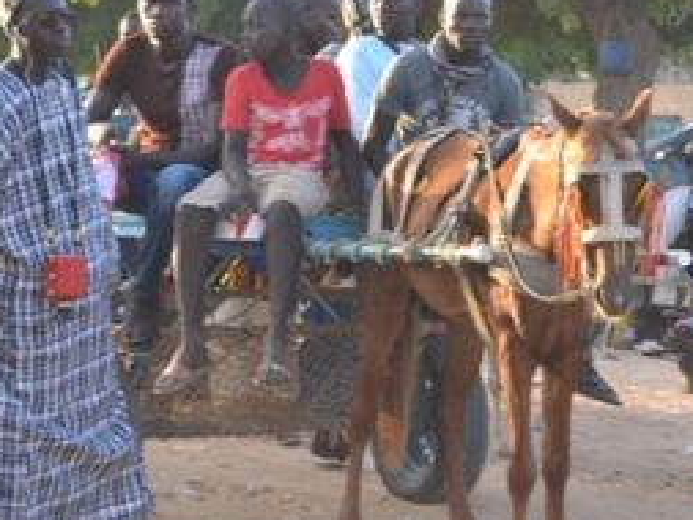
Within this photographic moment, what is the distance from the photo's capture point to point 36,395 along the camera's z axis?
359 inches

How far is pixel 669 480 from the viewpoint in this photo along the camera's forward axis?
13.2 m

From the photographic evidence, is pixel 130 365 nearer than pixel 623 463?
Yes

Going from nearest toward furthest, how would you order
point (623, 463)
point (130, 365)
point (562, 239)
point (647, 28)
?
point (562, 239)
point (130, 365)
point (623, 463)
point (647, 28)

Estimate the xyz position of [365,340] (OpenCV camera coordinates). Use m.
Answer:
(0.08, 0.33, 10.63)

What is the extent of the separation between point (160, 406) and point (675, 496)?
2924mm

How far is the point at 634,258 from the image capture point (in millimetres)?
8677

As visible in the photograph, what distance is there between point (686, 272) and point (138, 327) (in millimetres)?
2782

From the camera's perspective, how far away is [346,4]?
42.9 feet

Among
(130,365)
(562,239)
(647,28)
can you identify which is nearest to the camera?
(562,239)

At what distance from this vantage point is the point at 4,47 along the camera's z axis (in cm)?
4803

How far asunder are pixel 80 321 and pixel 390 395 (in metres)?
2.05

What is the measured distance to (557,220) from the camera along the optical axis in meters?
9.12

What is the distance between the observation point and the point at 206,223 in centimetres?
1039

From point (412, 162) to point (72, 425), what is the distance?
1.89m

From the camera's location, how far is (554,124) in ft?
30.6

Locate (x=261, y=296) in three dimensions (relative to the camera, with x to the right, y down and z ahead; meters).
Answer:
(-0.35, 0.15, 10.97)

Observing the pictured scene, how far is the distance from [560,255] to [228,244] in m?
1.99

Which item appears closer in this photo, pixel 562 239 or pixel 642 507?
pixel 562 239

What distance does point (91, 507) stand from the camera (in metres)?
9.34

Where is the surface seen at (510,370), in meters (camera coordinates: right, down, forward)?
(0.59, 0.40, 9.49)

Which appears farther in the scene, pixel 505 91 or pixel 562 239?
pixel 505 91

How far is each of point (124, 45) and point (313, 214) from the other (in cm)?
117
